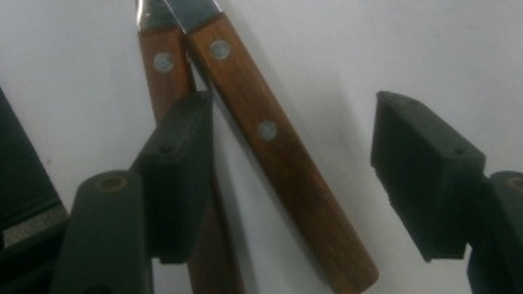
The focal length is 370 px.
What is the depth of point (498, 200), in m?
0.061
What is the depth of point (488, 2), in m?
0.122
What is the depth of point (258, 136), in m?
0.113
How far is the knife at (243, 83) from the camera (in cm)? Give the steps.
Real size ≈ 1.3 cm
Edge pixels: (223, 95), (259, 74)
Size in the image = √((259 − 223)² + (95 − 74)²) = 42 px
Distance = focal length × real size ÷ size in the image = 370 × 1.3 ÷ 42 = 11.5 cm
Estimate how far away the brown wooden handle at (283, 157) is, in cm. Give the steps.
Real size ≈ 1.5 cm
Edge pixels: (262, 170), (303, 146)
Size in the image = √((303 − 262)² + (170 − 146)²) = 48 px
Distance = focal length × real size ÷ size in the image = 370 × 1.5 ÷ 48 = 11.6 cm
